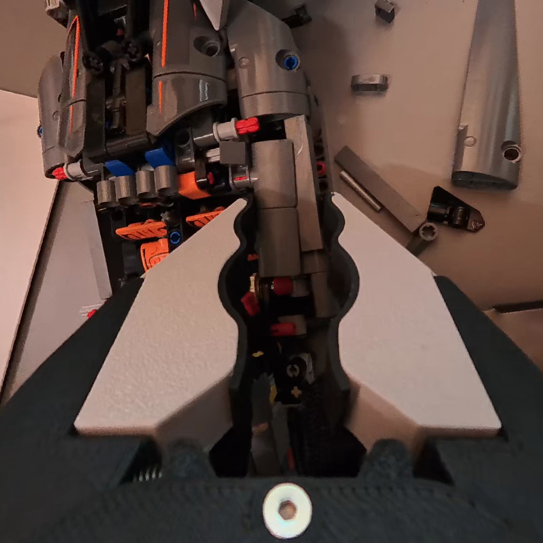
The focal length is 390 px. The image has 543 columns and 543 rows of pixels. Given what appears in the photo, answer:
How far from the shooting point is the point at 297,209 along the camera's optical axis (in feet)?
0.45

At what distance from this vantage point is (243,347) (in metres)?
0.08

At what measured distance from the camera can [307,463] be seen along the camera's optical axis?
0.470 feet

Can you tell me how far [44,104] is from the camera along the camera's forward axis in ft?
0.53

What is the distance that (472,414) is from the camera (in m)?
0.07

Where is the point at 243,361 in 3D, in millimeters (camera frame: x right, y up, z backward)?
(-5, -17, -75)

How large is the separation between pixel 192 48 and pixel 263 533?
0.14m

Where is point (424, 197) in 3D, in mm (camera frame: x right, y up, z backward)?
(65, 31, -160)

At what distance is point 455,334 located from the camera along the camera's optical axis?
7.8 cm

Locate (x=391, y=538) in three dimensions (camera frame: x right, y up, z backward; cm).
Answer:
(1.5, -3.2, -4.9)

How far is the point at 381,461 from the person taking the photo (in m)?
0.06

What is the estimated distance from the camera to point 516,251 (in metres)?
0.15

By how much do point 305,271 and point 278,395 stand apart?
0.151 feet

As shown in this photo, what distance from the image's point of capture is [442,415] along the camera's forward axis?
0.07 metres
